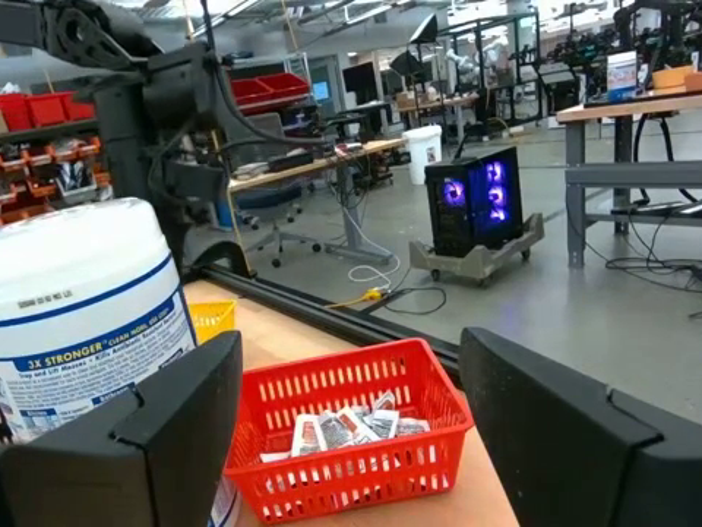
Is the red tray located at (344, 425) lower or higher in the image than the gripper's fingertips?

lower

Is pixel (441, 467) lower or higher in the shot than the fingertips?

lower

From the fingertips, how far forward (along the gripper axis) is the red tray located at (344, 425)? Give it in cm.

17.8

